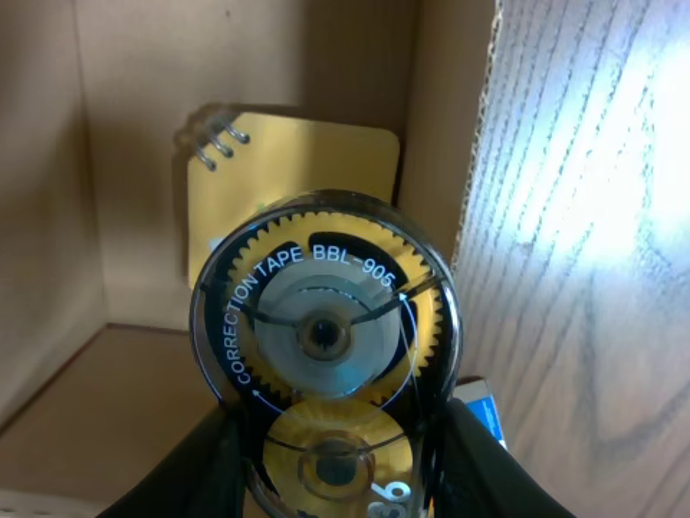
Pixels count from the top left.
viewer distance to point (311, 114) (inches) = 7.3
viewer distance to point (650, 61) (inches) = 6.9
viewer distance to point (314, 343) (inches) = 3.3
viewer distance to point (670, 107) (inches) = 7.1
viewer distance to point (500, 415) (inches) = 9.4
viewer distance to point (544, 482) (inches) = 10.0
